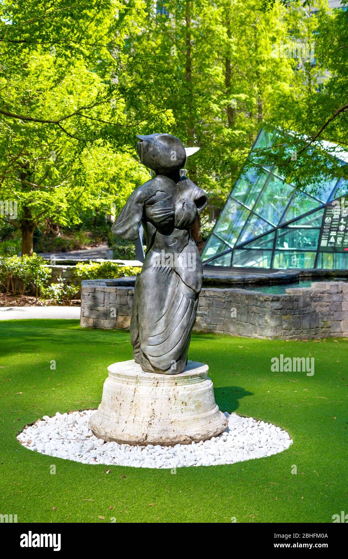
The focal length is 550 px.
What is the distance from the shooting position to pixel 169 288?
5.18 metres

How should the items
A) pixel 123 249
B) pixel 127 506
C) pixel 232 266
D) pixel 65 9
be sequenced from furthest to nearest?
1. pixel 123 249
2. pixel 232 266
3. pixel 65 9
4. pixel 127 506

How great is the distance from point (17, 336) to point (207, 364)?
13.9ft

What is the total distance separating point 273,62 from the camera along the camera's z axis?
24.9 meters

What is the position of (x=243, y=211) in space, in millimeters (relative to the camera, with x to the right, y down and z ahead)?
(2713, -2650, 21375)

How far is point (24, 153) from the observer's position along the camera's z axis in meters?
16.4

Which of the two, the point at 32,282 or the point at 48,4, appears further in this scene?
the point at 32,282

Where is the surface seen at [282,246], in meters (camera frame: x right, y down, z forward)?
(3.93, -1.20, 19.80)

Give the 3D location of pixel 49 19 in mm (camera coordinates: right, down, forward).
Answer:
(-2133, -4434, 9336)

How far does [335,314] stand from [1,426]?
25.5 feet

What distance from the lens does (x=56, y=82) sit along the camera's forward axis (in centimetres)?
1532

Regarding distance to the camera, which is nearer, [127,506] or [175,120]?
[127,506]

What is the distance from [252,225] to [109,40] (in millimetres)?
8407

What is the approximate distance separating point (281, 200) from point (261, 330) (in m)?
10.6

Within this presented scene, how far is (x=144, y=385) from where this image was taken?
4949mm

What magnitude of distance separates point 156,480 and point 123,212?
7.75ft

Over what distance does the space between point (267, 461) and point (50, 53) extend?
11863 millimetres

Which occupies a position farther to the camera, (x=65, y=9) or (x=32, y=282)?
(x=32, y=282)

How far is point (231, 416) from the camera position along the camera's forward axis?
5875 millimetres

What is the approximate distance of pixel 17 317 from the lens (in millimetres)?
13219

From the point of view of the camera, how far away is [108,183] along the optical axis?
18500 mm

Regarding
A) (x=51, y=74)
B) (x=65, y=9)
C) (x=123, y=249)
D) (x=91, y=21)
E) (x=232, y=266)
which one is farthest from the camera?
(x=123, y=249)

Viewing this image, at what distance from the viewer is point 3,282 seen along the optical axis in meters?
16.4
